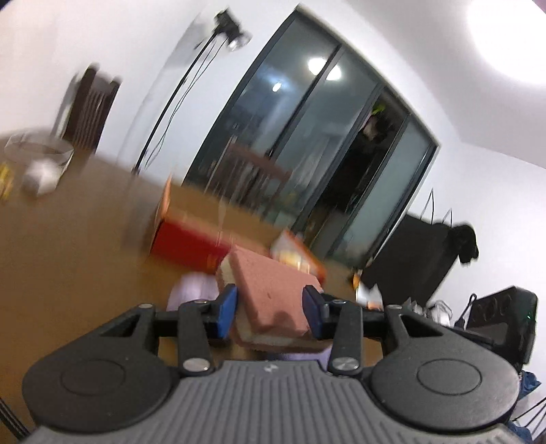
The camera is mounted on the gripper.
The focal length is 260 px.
Question: the depth at the point at (391, 184) (m)? Leave out the unit.
Answer: 2.6

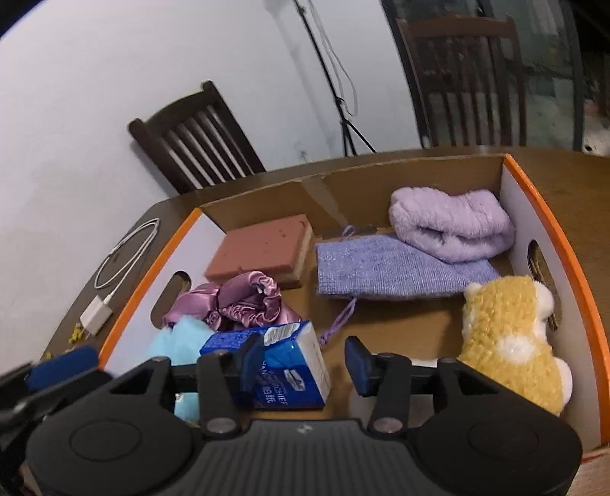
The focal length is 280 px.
Question: the depth at the point at (124, 67) (m)? Leave out the unit.
Answer: 0.5

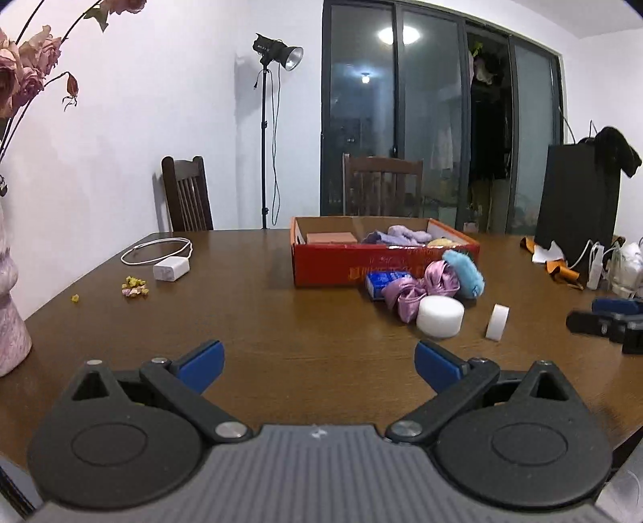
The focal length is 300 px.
Question: the depth at the point at (496, 353) (m)? Leave out the unit.
Answer: 0.3

